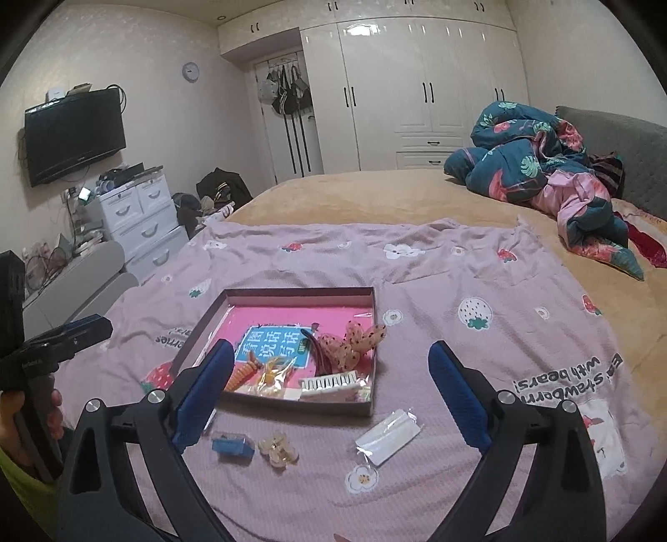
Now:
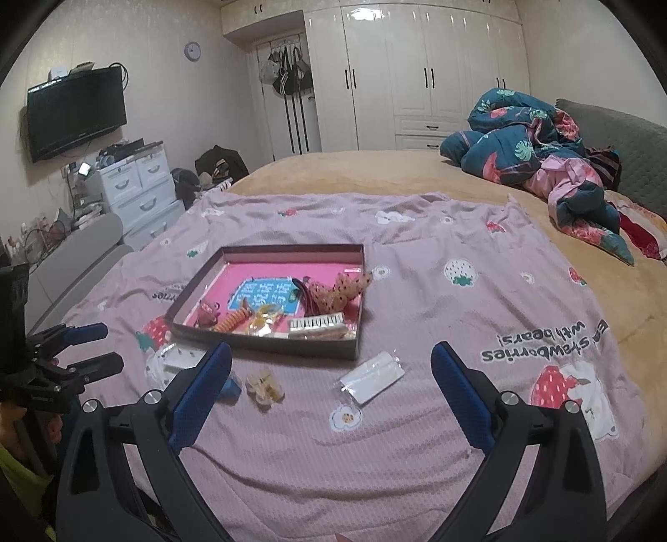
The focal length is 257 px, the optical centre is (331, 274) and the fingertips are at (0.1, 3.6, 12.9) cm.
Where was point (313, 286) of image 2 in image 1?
[323, 338]
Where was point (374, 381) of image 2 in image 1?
[390, 442]
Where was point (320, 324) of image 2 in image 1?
[333, 384]
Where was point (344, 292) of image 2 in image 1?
[356, 348]
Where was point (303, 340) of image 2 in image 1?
[316, 401]
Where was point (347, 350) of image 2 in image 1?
[362, 408]
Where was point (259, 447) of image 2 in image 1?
[275, 508]
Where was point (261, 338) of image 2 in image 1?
[272, 398]
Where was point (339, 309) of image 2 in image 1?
[352, 367]
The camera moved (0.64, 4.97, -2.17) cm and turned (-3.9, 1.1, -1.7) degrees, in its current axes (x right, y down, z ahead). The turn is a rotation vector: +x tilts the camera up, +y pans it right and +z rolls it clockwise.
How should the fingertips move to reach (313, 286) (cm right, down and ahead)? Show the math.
Same point in image 1: (323, 338)
Lens distortion: too large to triangulate
Estimated depth ≈ 38.7 cm
Right of the camera = (x − centre x) × depth ÷ focal length = (313 − 331) × 38.7 ÷ 257 = -2.7 cm
Down from the camera = (y − centre y) × depth ÷ focal length = (286 − 274) × 38.7 ÷ 257 = 1.8 cm
Offset = (right, down, depth) − fingertips = (-2.7, 1.8, 38.7) − (0.1, 3.6, 12.9) = (-2.8, -1.8, 25.8) cm
Would closing now pinch that exact spot? no
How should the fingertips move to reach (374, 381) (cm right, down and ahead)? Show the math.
Same point in image 1: (390, 442)
Lens distortion: too large to triangulate
Estimated depth ≈ 26.8 cm
Right of the camera ≈ 4.9 cm
Down from the camera ≈ 12.1 cm
Offset = (right, down, depth) − fingertips = (4.9, 12.1, 26.8) − (0.1, 3.6, 12.9) = (4.8, 8.5, 13.9) cm
Would closing now pinch that exact spot? no
